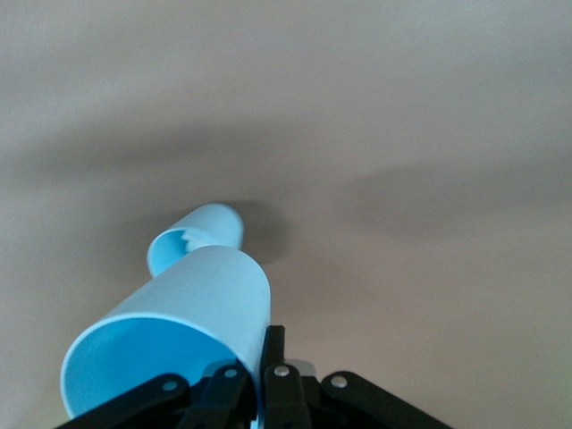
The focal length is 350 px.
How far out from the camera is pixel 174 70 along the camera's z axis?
31.3cm

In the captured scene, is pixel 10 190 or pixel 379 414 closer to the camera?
pixel 379 414

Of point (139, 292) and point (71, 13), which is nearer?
point (139, 292)

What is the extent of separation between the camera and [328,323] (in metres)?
0.41

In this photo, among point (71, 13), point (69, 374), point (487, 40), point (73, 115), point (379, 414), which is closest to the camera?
point (379, 414)

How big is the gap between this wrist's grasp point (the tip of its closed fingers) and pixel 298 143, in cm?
21.1

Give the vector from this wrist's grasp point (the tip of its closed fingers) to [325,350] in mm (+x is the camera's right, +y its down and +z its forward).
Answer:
(57, 108, 266)

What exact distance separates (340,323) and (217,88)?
0.29 m

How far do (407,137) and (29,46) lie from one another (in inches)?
14.20

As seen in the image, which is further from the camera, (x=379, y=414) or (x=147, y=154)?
(x=147, y=154)

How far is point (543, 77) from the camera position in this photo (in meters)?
0.28

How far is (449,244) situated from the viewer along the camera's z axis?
13.87 inches

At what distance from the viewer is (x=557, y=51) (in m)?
0.27

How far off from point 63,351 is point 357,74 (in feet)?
1.71

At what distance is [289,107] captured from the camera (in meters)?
0.32

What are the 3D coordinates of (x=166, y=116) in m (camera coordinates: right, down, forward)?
(-0.117, -0.095, 0.331)

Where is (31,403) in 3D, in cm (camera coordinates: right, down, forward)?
(-40.1, 29.4, 53.7)

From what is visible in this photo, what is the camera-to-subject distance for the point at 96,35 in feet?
1.02

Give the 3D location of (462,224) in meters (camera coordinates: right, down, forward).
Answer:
(0.173, 0.009, 0.342)

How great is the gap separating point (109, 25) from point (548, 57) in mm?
372

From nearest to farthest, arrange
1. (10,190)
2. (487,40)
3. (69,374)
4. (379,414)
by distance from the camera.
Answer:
1. (379,414)
2. (69,374)
3. (487,40)
4. (10,190)

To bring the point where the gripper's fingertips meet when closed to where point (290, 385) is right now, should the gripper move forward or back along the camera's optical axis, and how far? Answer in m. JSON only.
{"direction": "back", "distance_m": 0.055}

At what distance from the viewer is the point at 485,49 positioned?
0.28 m

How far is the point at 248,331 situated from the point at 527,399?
455mm

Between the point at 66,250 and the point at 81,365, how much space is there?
324 millimetres

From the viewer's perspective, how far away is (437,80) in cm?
29.3

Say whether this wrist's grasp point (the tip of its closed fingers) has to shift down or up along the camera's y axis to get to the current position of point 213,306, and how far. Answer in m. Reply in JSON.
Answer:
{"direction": "up", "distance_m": 0.025}
